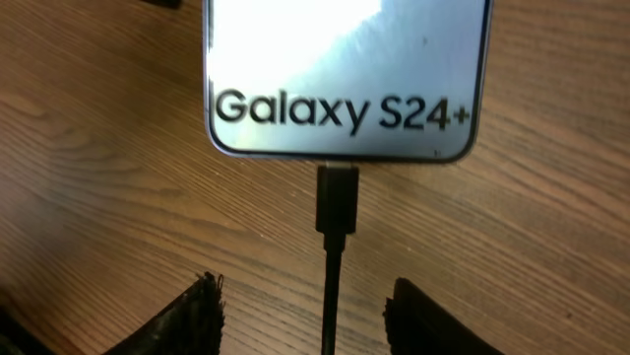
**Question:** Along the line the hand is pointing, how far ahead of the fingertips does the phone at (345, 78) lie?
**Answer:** 1.4 cm

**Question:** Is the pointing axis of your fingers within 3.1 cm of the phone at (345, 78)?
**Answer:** Nope

